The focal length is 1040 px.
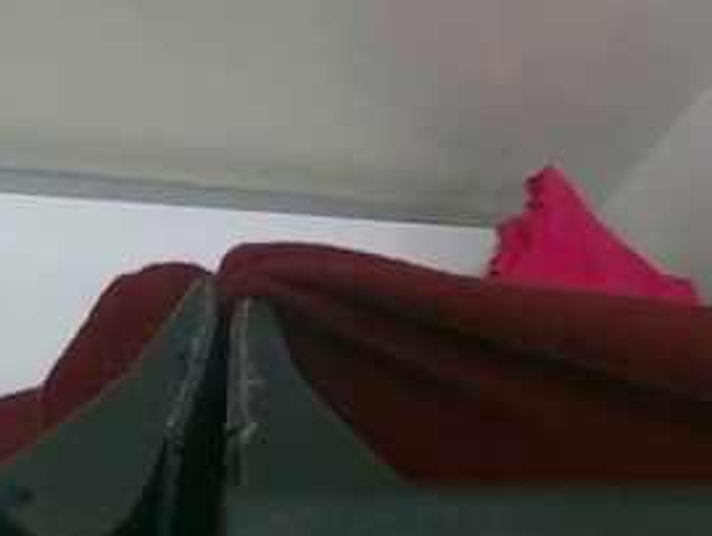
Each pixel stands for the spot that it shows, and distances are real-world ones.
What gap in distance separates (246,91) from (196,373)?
81.2 cm

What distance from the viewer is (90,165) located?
91.2 cm

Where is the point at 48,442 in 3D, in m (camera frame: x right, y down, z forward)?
(-0.027, 0.015, 0.089)

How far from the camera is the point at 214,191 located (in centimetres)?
96.8

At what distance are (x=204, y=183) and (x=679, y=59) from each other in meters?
0.493

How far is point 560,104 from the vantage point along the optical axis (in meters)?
1.058

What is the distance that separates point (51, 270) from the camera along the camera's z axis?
0.817 m

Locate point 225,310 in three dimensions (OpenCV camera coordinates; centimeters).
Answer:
(-1.7, 0.5, 13.3)

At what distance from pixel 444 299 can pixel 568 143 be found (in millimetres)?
999

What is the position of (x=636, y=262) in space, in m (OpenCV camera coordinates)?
(0.262, -0.007, 1.001)

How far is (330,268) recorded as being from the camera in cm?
15.7

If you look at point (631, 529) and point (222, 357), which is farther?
point (222, 357)

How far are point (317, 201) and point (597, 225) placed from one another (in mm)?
267

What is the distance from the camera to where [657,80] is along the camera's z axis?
3.531 ft

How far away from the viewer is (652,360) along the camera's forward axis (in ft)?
0.523

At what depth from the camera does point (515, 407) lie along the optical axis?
0.547 feet

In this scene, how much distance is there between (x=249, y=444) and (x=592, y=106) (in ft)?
3.411

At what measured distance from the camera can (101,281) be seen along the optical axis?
83.5cm

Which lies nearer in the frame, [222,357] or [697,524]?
[697,524]

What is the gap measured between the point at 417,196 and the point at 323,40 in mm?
266
